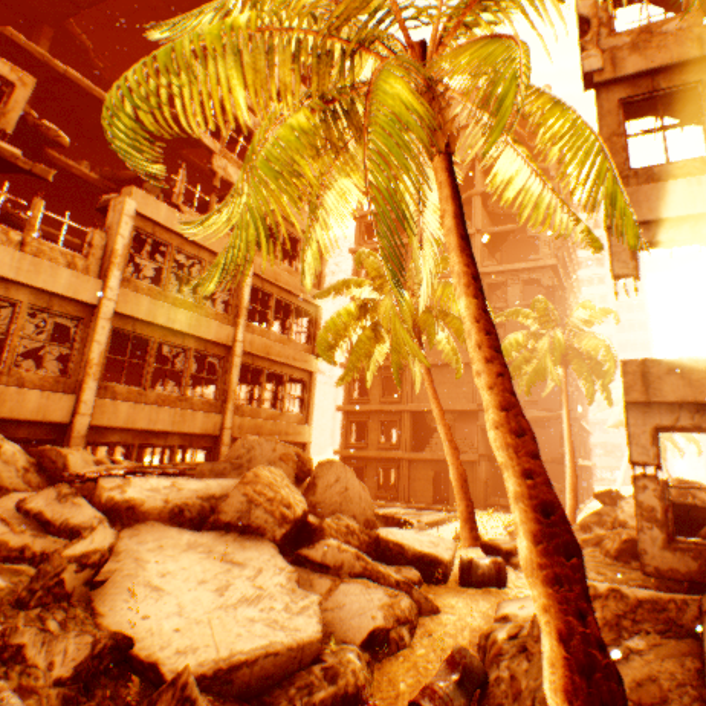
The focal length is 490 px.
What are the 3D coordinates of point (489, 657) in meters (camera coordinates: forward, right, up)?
(6.55, 1.80, -3.88)

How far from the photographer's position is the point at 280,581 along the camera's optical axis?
7761 millimetres

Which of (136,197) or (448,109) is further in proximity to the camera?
(136,197)

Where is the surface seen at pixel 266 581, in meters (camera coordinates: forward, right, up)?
(7.73, -1.22, -3.31)

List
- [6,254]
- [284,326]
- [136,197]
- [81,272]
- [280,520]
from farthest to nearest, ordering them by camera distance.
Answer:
[284,326]
[136,197]
[81,272]
[6,254]
[280,520]

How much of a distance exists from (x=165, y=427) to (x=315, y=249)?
10898 mm

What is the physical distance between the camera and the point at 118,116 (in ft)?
14.0

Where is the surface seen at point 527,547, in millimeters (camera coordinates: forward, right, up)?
(2943, 1054, -1144)

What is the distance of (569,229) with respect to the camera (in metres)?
5.45

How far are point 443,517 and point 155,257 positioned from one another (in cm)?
1498

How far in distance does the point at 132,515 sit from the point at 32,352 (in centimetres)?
1339

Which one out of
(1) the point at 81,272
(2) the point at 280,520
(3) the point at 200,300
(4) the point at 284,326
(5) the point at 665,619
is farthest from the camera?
(4) the point at 284,326

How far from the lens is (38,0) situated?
18.3 metres

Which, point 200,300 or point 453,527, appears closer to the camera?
point 200,300

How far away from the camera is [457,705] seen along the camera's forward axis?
5.86 m

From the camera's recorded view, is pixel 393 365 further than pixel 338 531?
Yes

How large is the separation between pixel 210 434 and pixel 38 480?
6.23m

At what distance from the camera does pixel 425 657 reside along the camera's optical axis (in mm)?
7282

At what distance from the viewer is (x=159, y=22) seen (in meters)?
22.2

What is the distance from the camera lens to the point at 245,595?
7.33m

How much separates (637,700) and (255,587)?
4928mm

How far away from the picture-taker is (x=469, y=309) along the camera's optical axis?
13.5 feet

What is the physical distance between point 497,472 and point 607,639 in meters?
29.9
